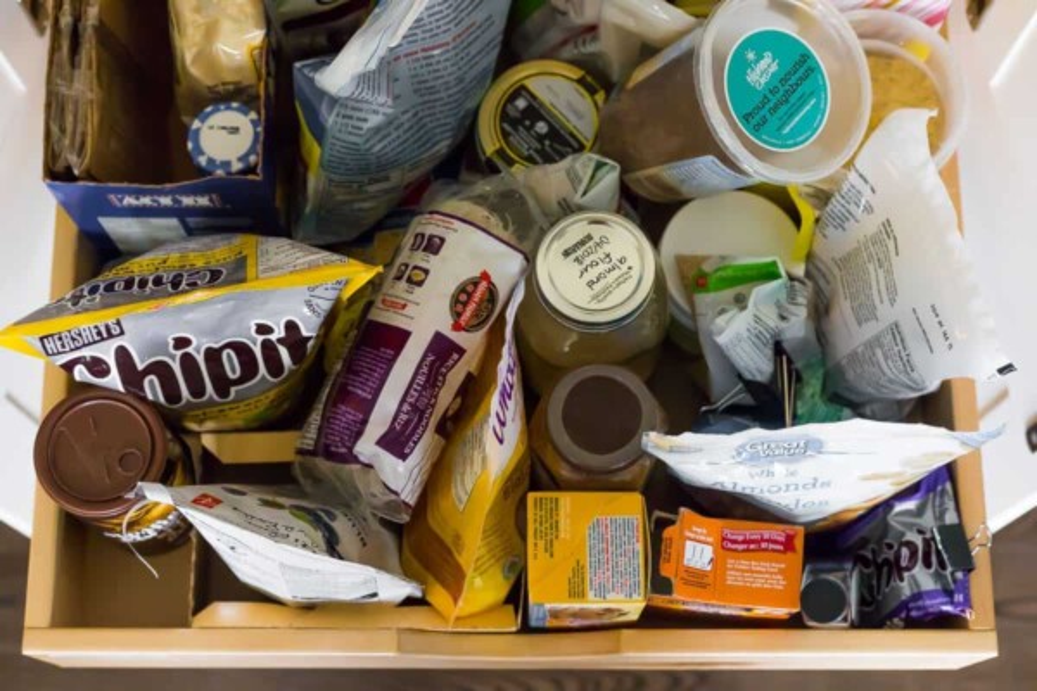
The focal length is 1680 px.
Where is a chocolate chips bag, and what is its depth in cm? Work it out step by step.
Pixel: (906, 557)
Edge pixels: (889, 626), (935, 470)
Apparent size = √((935 − 889)² + (626 − 470)²) = 163 px
Physical size ≈ 9.5 cm
Depth = focal length × physical size ÷ apparent size = 1680 × 9.5 ÷ 163 = 97.9 cm
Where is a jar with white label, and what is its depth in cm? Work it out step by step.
Pixel: (591, 299)
Edge pixels: (545, 391), (628, 220)
Apparent size = √((628 − 545)² + (391 − 220)²) = 190 px
Physical size ≈ 10.7 cm
Depth = focal length × physical size ÷ apparent size = 1680 × 10.7 ÷ 190 = 94.6 cm
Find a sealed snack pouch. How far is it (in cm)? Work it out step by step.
Pixel: (420, 346)
Edge pixels: (341, 494), (507, 180)
Apparent size = √((507 − 341)² + (494 − 180)²) = 355 px
Physical size ≈ 20.4 cm
Depth = focal length × physical size ÷ apparent size = 1680 × 20.4 ÷ 355 = 96.5 cm
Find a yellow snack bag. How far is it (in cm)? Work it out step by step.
Pixel: (476, 491)
Edge pixels: (451, 622), (521, 284)
Apparent size = √((521 − 451)² + (622 − 284)²) = 345 px
Physical size ≈ 19.7 cm
Depth = focal length × physical size ÷ apparent size = 1680 × 19.7 ÷ 345 = 95.9 cm
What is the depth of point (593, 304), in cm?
93.4
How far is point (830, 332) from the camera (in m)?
1.012
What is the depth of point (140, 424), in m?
0.937
